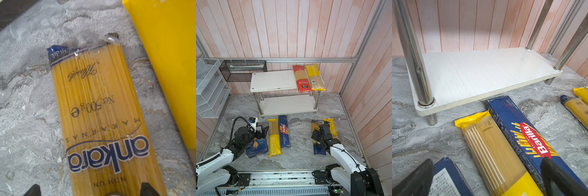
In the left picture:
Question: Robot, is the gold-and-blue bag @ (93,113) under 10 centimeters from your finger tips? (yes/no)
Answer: yes

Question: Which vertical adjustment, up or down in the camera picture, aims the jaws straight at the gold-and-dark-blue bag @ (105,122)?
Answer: up

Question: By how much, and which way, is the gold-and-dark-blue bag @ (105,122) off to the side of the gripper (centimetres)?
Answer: right: 1.7 centimeters

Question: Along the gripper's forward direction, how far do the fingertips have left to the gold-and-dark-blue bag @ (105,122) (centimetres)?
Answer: 4.7 centimeters

